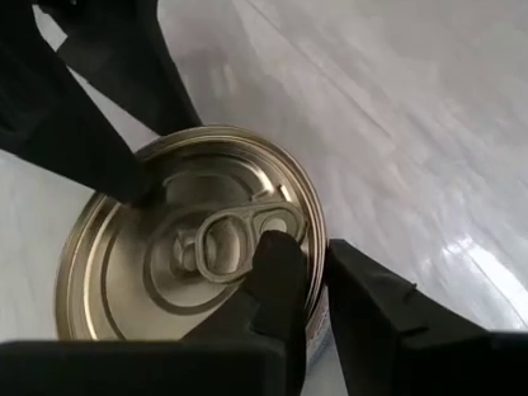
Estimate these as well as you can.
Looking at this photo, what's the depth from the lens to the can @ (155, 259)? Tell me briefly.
0.126 m.
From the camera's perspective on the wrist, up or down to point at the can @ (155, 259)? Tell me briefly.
Direction: down.
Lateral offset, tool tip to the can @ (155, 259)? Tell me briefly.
It's 0.048 m to the left.
